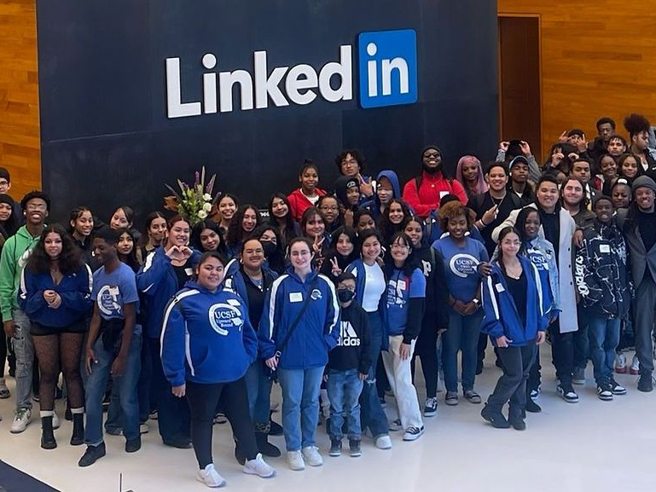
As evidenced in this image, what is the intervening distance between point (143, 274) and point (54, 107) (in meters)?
2.26

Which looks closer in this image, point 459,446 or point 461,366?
point 459,446

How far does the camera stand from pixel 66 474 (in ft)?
26.3

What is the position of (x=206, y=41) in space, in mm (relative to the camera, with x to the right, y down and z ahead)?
(-974, -1647, 10689)

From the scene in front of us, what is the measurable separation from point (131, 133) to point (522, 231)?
3314 millimetres

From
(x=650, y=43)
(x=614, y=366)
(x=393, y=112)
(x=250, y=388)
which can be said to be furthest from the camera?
(x=650, y=43)

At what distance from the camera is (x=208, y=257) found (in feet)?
24.6

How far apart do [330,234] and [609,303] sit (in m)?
1.97

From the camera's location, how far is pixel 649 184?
30.0ft

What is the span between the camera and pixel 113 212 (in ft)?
33.6

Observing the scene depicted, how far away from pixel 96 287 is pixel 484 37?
5965 millimetres

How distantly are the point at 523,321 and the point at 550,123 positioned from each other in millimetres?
8233

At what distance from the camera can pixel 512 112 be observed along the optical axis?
56.0 feet

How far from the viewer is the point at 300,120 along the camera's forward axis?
11.4 meters

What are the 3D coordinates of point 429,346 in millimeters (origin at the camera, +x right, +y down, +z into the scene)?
(682, 677, 8901)

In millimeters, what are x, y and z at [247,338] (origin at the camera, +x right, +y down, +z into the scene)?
(-467, 537, 7735)

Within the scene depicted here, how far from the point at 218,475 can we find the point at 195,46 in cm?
406

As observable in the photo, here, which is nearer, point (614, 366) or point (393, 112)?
point (614, 366)

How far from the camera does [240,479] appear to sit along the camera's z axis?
7.90 metres

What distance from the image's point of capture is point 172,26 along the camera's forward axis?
34.4 ft

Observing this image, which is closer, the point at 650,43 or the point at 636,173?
the point at 636,173

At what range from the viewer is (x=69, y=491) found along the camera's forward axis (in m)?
7.73

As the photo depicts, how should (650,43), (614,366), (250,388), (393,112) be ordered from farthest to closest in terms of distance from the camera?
(650,43) → (393,112) → (614,366) → (250,388)
